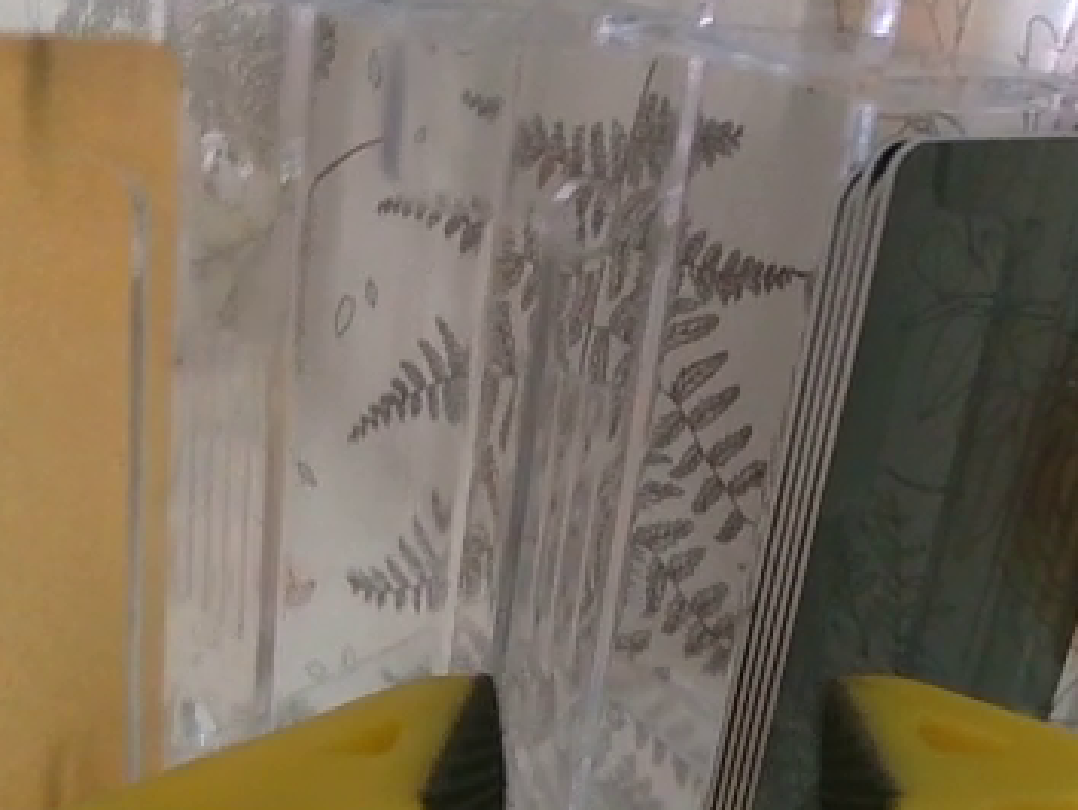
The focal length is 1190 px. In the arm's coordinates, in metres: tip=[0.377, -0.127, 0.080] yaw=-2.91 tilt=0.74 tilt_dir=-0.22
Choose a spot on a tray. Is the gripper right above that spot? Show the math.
Tray: pixel (522, 479)
Where the gripper would land: (695, 708)
Offset right in the image ≈ -0.075 m
Offset up in the image ≈ -0.009 m, after correcting for the viewing angle (in raw pixels, the point is above the landing spot)
Image right, in the arm's axes = (cos(yaw), sin(yaw)) = (cos(-2.91), sin(-2.91)) = (-0.973, -0.230)
Image up, in the arm's axes = (-sin(yaw), cos(yaw)) = (0.230, -0.973)
Move = offset right · image right + offset up · image up = -0.075 · (-0.973, -0.230) + (-0.009) · (0.230, -0.973) = (0.071, 0.026) m
Goal = tip + move = (0.377, -0.127) + (0.071, 0.026) = (0.448, -0.101) m
Distance to move = √(0.071² + 0.026²) = 0.076 m
Lined up (within 0.02 m)? 0.076 ≥ 0.02, so no
